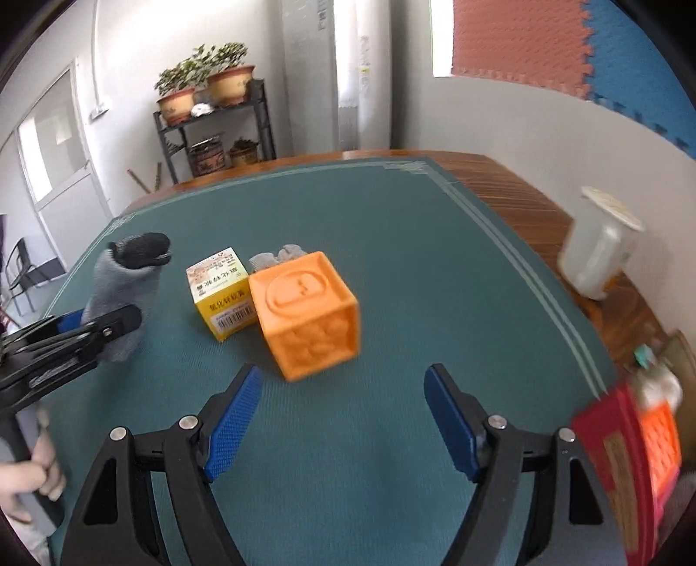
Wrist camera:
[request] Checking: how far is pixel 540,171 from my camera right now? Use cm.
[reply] 38.5 centimeters
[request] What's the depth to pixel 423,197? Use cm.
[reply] 35.2 centimeters
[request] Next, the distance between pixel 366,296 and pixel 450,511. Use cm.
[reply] 17.1 centimeters
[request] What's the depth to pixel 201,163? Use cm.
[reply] 117.4 centimeters
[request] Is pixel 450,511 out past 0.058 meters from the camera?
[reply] Yep
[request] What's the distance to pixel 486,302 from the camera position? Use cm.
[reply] 20.5 centimeters
